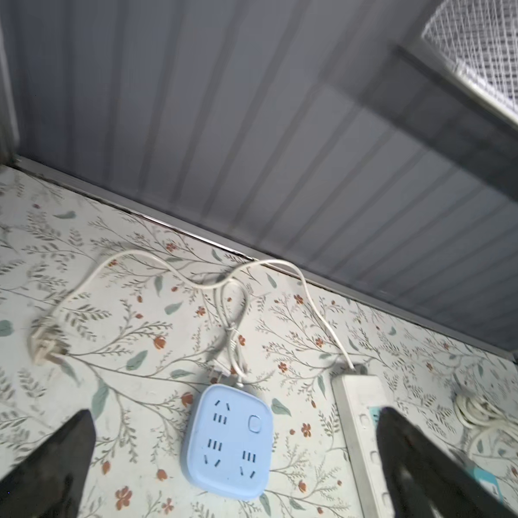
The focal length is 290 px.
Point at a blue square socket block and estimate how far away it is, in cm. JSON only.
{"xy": [227, 443], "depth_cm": 32.2}
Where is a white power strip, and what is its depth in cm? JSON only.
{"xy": [360, 393], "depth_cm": 43.0}
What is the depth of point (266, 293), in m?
0.50
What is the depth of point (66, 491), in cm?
8.2
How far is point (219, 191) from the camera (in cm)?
48.1
